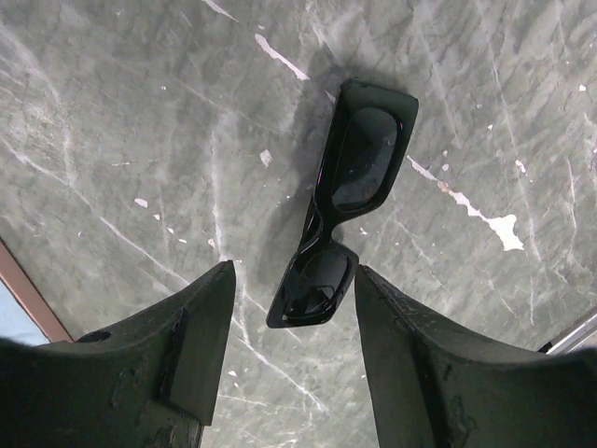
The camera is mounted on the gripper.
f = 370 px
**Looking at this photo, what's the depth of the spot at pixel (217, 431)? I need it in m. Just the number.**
0.299

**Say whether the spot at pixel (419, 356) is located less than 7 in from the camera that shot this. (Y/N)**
Y.

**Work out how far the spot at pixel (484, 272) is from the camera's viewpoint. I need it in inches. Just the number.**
9.9

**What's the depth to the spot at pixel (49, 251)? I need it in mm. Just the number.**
200

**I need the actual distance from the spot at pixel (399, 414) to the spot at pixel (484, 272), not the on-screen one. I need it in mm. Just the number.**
197

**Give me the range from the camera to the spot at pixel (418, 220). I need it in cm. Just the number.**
22.3

